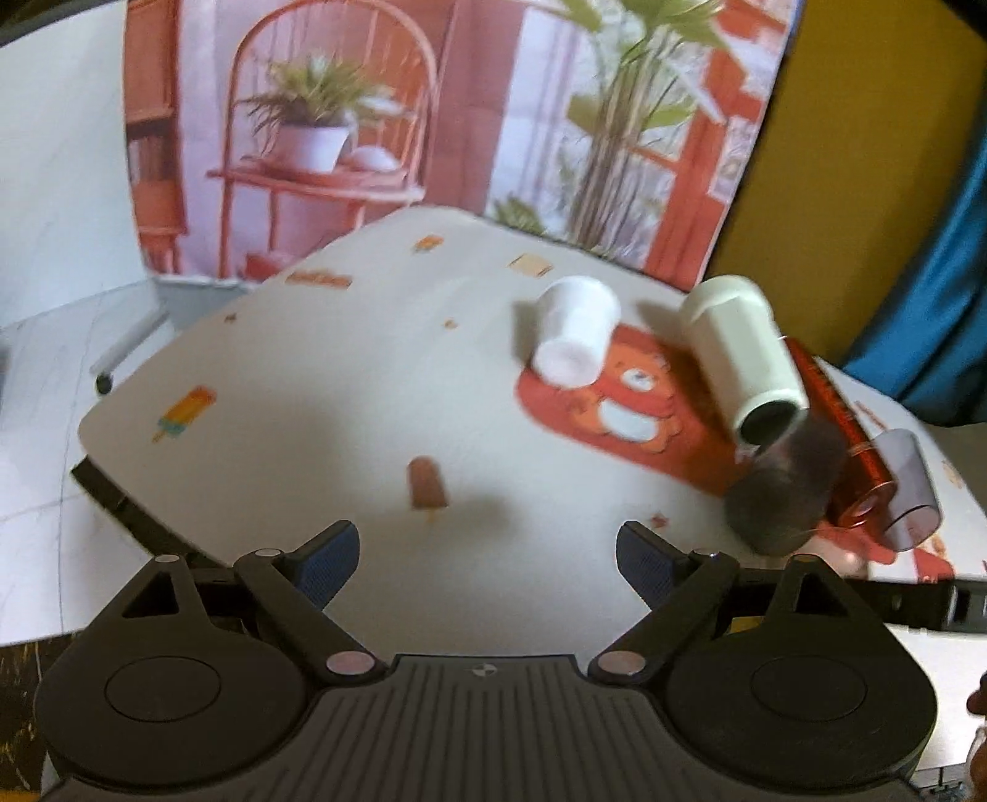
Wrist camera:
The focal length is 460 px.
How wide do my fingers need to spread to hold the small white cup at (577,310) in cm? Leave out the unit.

5.4

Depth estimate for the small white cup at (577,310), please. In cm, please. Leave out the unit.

31.8

